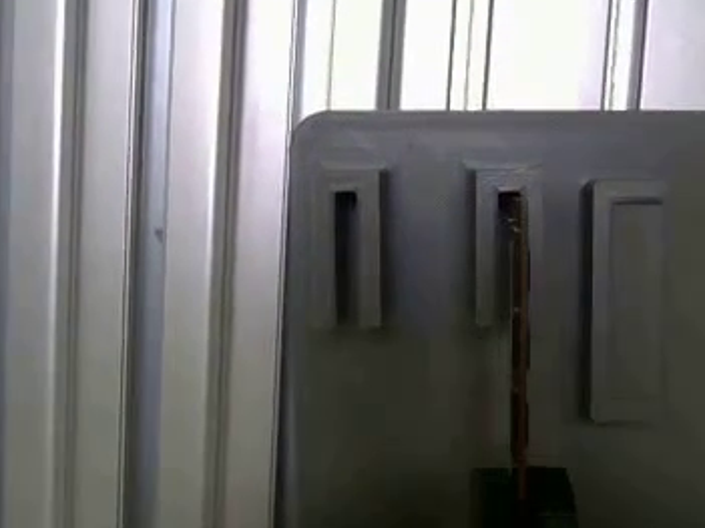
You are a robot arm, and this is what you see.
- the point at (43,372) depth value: 21.4 cm
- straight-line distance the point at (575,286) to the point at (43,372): 13.7 cm
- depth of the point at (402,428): 19.8 cm
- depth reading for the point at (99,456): 21.5 cm
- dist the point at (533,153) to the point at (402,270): 4.2 cm
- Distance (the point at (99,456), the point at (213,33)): 11.2 cm
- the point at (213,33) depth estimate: 20.2 cm
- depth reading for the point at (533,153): 18.8 cm
